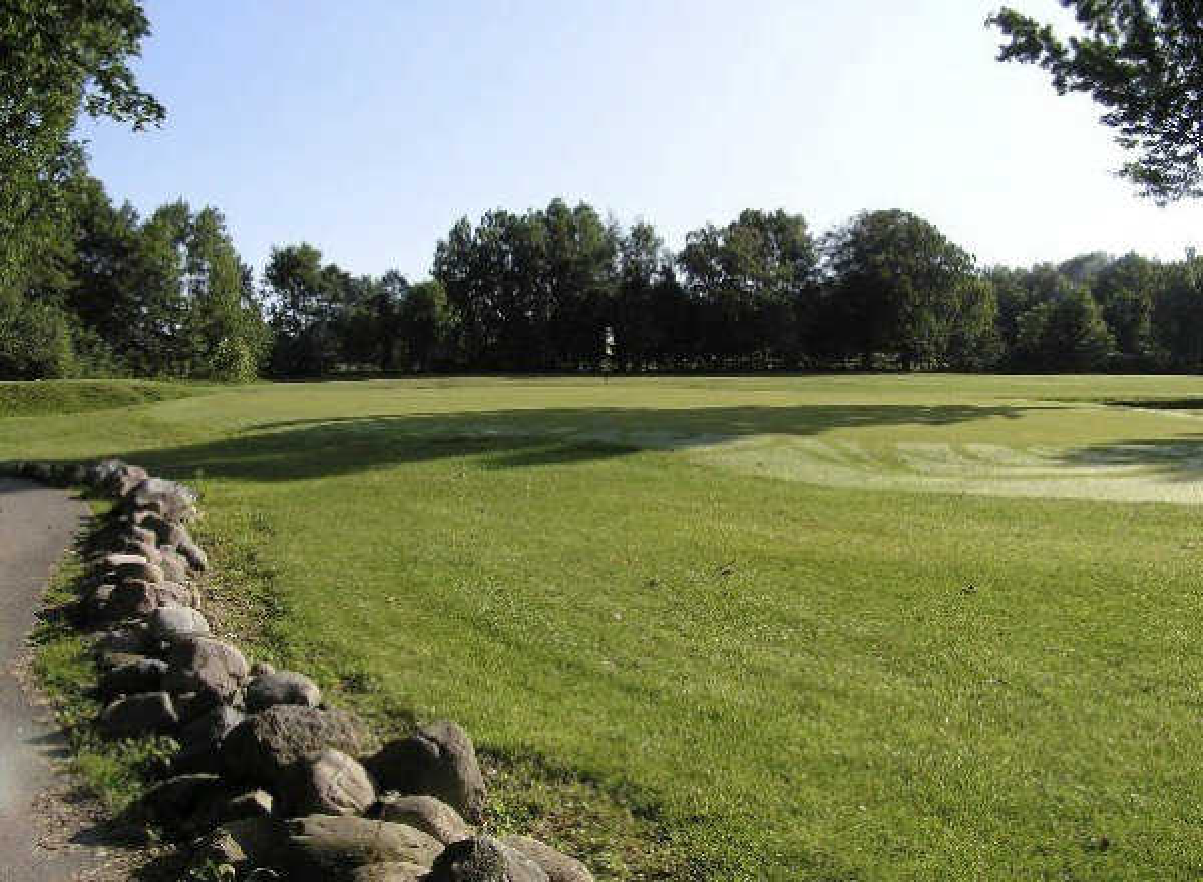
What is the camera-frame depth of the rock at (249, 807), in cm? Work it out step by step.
Edge pixels: (222, 809), (273, 801)
True size across the line of sight ≈ 26.6 cm
Size in pixels = √((273 − 222)² + (809 − 801)²) = 52 px
Focal length ≈ 970 px
Distance from the camera = focal length × true size ÷ size in pixels = 970 × 26.6 ÷ 52 = 496.2 cm
